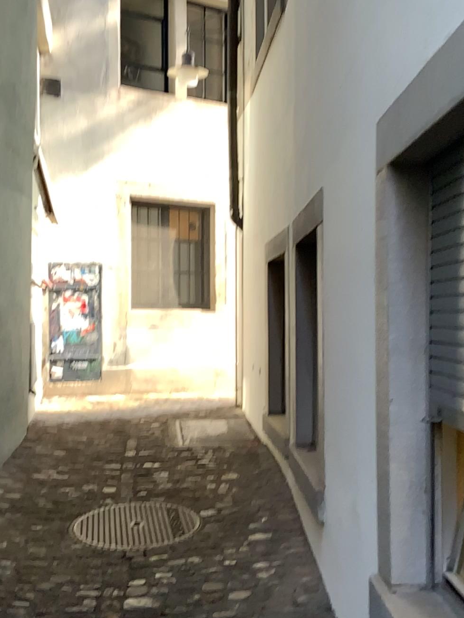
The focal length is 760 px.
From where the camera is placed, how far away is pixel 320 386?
3.54m

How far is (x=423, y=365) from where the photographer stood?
2061mm

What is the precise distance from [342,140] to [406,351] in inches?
37.1

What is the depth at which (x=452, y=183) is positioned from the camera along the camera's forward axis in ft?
6.01

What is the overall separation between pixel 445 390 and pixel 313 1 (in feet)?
8.22

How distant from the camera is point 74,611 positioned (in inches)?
117

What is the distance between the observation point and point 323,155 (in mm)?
3324

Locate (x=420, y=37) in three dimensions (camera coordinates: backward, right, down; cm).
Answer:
(-170, 42, -61)

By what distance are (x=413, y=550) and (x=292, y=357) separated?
2.35 meters

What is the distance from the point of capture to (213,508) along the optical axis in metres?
4.31

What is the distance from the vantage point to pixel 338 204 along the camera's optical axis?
277 centimetres

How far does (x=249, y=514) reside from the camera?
4.15 metres

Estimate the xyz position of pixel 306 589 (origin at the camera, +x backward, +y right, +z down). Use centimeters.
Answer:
(-315, 31, 117)

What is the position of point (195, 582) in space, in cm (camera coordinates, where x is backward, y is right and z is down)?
(-326, -16, 118)

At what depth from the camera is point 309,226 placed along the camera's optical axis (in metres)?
3.90
